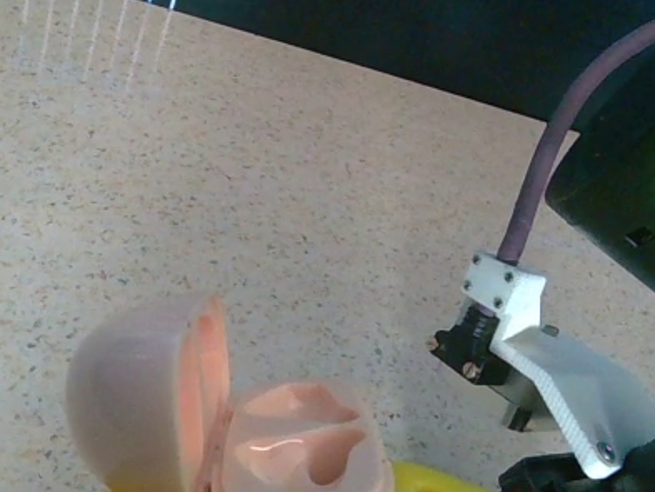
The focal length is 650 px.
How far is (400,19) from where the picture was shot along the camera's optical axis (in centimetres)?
60.1

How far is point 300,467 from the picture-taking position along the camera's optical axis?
7.2 cm

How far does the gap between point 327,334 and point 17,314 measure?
0.482 feet

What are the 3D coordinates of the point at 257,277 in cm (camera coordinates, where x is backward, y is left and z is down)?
(-34.1, 3.7, 1.7)

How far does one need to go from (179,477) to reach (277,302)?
0.888ft

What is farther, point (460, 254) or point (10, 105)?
point (460, 254)

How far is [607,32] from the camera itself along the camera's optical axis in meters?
0.661

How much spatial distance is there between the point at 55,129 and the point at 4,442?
0.653ft

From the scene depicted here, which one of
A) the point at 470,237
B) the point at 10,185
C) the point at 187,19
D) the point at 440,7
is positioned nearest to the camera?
the point at 10,185

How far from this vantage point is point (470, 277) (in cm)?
22.7

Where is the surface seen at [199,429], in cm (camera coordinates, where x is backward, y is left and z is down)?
(-7.0, 1.4, 2.0)

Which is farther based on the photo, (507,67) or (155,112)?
(507,67)

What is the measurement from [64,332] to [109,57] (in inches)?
9.77

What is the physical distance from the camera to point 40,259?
0.951ft

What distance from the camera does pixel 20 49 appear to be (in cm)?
40.8

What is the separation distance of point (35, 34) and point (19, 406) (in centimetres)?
29.1

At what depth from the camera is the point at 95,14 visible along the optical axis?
482 millimetres

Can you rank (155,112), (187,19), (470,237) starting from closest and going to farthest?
(155,112) → (470,237) → (187,19)

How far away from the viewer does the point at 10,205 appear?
1.004ft

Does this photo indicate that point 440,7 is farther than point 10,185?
Yes

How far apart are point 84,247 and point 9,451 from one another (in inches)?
4.39

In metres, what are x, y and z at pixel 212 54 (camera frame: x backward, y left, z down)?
(-0.511, 0.091, -0.151)

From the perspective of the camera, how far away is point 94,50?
443 mm
